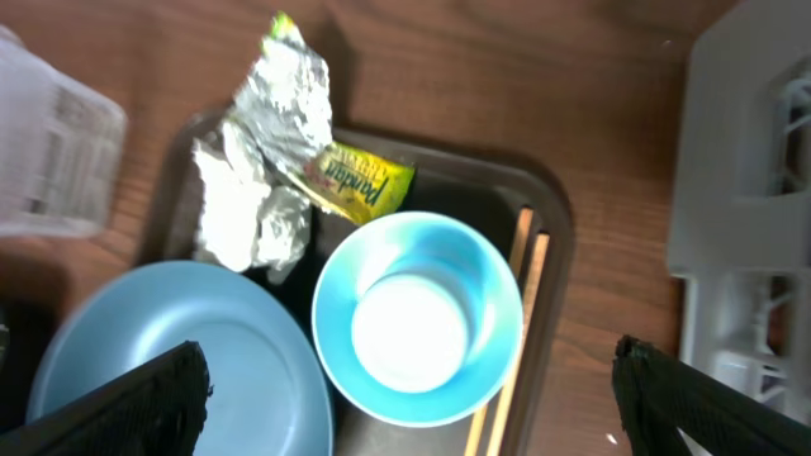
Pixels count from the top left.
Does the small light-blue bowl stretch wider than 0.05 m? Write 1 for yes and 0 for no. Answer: 1
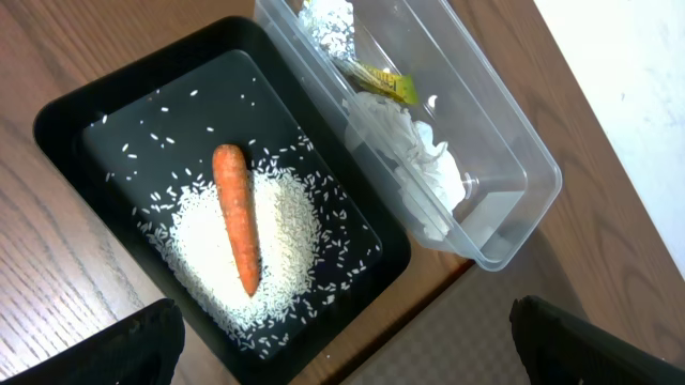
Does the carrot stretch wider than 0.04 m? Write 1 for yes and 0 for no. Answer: 0
